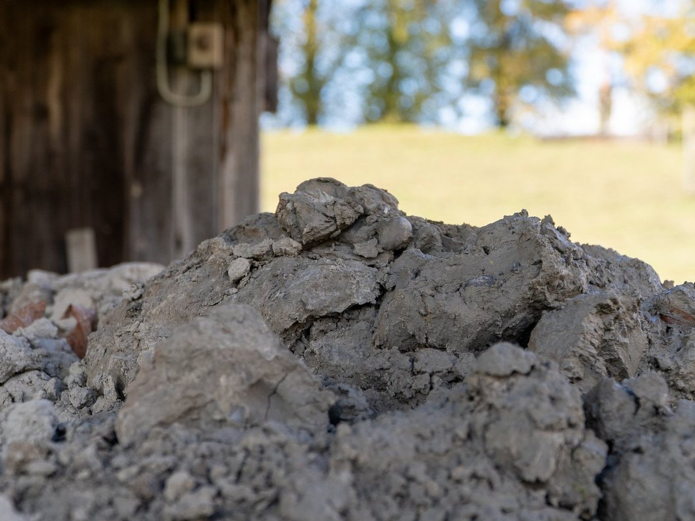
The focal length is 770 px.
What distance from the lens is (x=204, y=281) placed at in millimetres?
2301

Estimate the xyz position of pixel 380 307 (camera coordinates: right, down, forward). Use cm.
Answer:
(9, 13, 208)

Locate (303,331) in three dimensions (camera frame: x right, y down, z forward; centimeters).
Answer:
(-12, 19, 211)

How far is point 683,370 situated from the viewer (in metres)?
1.93

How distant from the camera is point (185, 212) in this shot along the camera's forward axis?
489 centimetres

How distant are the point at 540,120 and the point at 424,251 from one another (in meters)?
24.5

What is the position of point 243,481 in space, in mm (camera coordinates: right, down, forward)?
(-194, 415, 1458)

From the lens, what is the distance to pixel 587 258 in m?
2.19

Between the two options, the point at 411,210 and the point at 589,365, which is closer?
the point at 589,365

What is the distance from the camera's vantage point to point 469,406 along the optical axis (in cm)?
161

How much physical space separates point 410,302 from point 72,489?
913mm

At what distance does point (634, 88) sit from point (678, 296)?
22704 mm

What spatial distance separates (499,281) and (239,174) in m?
3.27

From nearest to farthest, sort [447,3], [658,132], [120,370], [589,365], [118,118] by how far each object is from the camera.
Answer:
[589,365] → [120,370] → [118,118] → [658,132] → [447,3]

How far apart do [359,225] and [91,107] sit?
311 centimetres

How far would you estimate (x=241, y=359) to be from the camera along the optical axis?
66.2 inches

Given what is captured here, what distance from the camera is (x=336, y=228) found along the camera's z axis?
223cm

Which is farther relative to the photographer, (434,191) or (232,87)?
(434,191)

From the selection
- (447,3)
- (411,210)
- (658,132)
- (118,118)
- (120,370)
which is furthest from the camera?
(447,3)

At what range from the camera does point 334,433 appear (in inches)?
65.0

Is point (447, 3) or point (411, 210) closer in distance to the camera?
point (411, 210)

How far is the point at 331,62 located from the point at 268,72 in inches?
796

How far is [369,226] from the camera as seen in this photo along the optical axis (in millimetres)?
2276
